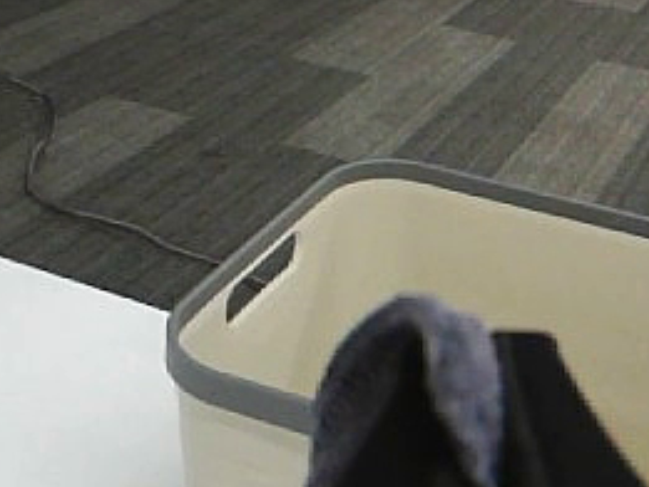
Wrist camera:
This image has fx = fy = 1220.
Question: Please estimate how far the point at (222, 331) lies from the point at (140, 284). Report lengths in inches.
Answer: ~67.3 in

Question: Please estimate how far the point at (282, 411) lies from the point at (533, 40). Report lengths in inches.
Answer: ~119.4 in

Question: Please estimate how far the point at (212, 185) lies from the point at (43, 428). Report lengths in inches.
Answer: ~72.0 in

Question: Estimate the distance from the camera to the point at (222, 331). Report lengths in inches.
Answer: ~26.1 in

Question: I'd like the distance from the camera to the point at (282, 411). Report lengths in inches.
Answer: ~22.7 in

